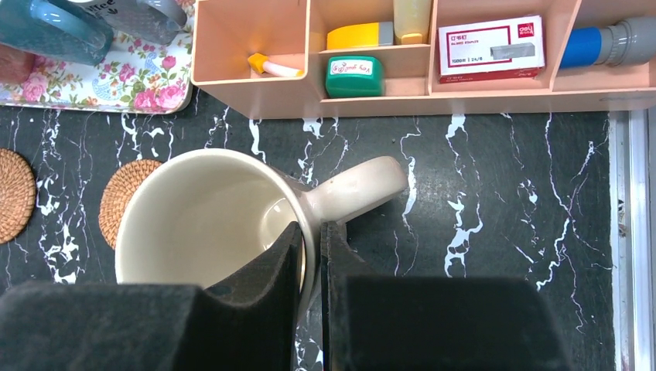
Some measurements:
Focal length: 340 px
To line up with the large cream ceramic mug @ (215, 204), should the gripper head left or head right?
left
If the gripper heads right from where it is now, is it moving away from the coaster @ (133, 173)?
Yes
Is the large cream ceramic mug @ (215, 204) closer to the camera than the coaster @ (133, 173)? Answer closer if so, farther if not.
closer
